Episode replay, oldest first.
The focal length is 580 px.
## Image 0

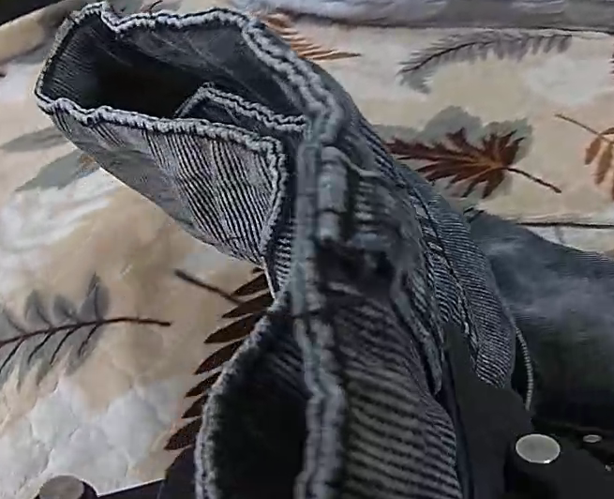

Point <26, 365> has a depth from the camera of twenty-seven centimetres.
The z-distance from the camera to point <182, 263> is thirty-two centimetres.
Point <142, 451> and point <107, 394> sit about four centimetres from each other.
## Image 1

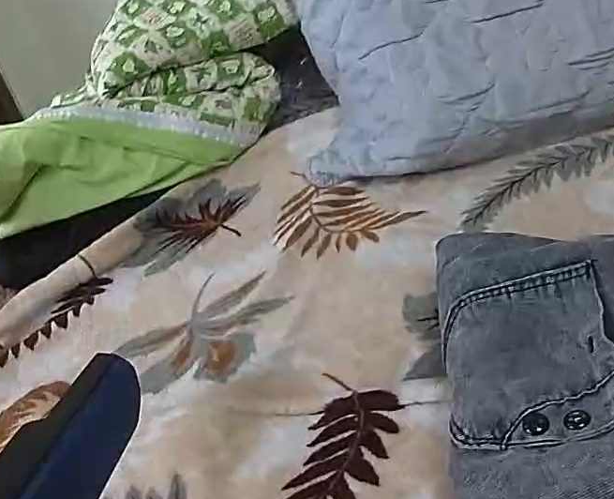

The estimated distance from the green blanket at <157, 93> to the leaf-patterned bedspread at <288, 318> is thirty-five centimetres.
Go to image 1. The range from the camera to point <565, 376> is thirty centimetres.
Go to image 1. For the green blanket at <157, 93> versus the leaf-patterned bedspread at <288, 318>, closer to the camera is the leaf-patterned bedspread.
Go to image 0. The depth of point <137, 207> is thirty-four centimetres.
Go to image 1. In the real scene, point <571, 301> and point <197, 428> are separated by twenty-seven centimetres, point to point.
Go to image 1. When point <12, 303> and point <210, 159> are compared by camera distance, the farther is point <210, 159>.
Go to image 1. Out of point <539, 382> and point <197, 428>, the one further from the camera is point <197, 428>.
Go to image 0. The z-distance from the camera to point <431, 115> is forty-five centimetres.
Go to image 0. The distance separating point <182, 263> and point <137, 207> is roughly five centimetres.
